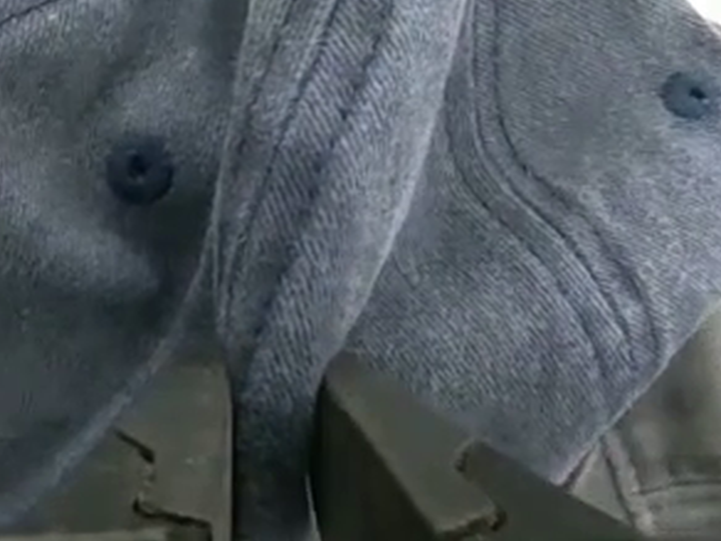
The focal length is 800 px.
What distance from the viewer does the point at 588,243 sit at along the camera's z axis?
119mm

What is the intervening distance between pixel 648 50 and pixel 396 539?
0.087 metres

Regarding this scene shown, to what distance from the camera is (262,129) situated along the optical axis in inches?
3.74

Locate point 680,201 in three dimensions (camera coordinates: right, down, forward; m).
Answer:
(0.045, -0.010, 0.125)

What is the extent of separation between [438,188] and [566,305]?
0.023 m

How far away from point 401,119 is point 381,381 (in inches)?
1.27

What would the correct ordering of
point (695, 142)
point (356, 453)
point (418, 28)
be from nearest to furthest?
1. point (356, 453)
2. point (418, 28)
3. point (695, 142)

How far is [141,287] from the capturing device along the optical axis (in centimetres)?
10.5

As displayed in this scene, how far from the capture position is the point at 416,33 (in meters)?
0.102

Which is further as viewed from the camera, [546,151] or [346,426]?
[546,151]

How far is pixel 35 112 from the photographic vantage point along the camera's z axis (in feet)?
0.327

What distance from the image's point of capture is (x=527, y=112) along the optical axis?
0.121 metres

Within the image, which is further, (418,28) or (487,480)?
(418,28)

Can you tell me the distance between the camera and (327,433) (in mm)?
92

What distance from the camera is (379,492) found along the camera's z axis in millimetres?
76

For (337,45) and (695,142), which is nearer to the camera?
(337,45)

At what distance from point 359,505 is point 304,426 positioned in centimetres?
1.7

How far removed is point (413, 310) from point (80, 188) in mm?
48

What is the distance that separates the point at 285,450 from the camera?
0.095 m

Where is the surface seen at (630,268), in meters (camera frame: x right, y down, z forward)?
(0.037, -0.001, 0.121)

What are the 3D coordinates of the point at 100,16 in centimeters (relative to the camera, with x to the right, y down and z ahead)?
(-3.5, -3.4, 10.2)

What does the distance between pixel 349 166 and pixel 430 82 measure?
0.017 meters

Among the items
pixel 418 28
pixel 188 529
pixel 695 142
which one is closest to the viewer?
pixel 188 529
